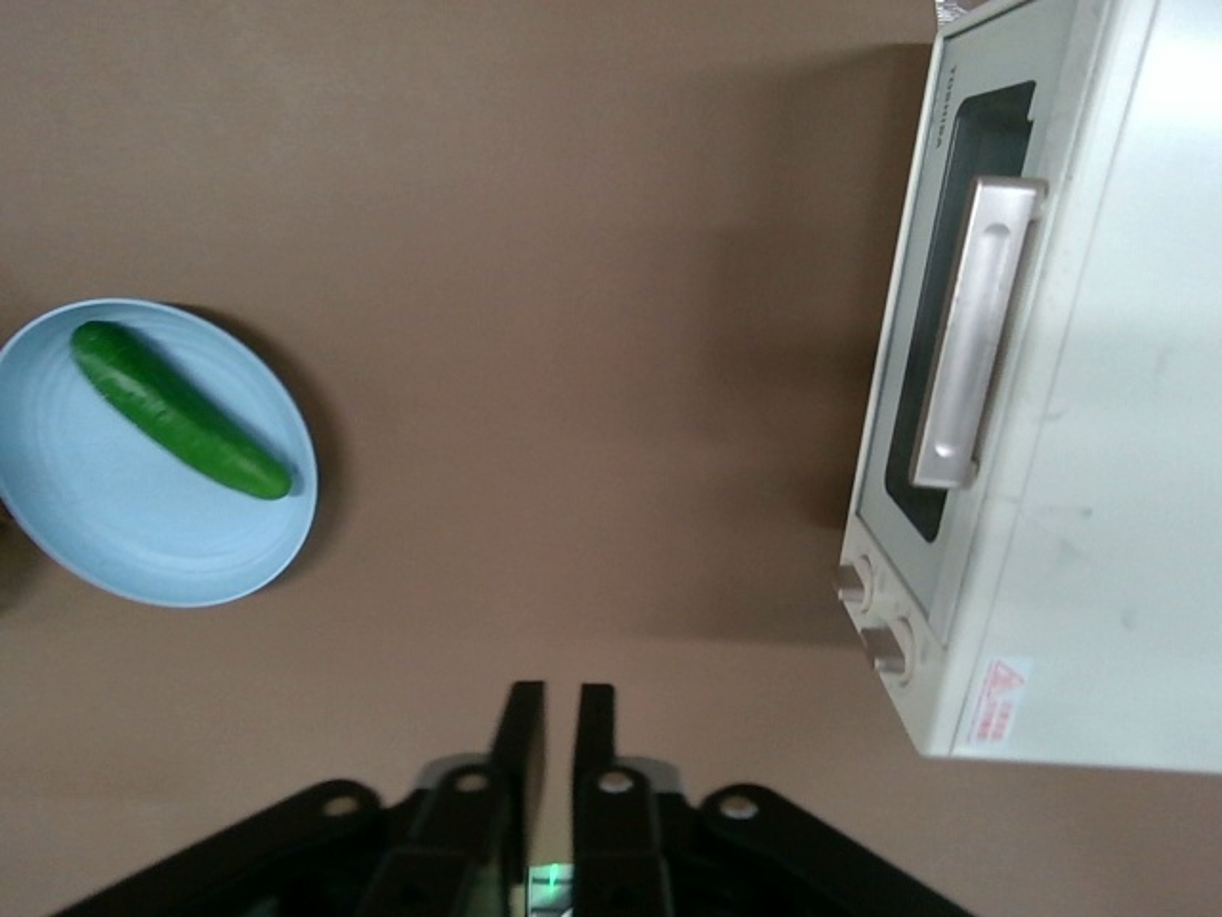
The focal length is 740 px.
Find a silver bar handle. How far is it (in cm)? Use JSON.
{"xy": [1003, 205], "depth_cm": 29.2}
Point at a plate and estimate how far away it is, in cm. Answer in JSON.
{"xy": [138, 524], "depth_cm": 53.7}
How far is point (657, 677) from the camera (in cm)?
59.7
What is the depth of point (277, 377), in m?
0.506
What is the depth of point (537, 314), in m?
0.494
